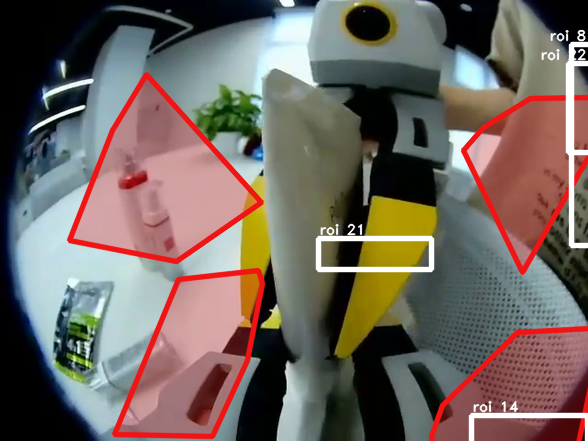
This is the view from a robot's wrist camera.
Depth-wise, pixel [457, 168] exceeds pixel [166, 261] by 65.7 in.
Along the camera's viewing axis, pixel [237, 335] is 2.9 in out.
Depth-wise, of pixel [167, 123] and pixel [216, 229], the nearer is pixel [216, 229].
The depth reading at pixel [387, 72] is 2.9 in.
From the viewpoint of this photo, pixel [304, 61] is 63.8 in away.
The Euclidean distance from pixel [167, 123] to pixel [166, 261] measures 122.7 in.
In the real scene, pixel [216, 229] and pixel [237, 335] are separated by 11.0 in, point to point.
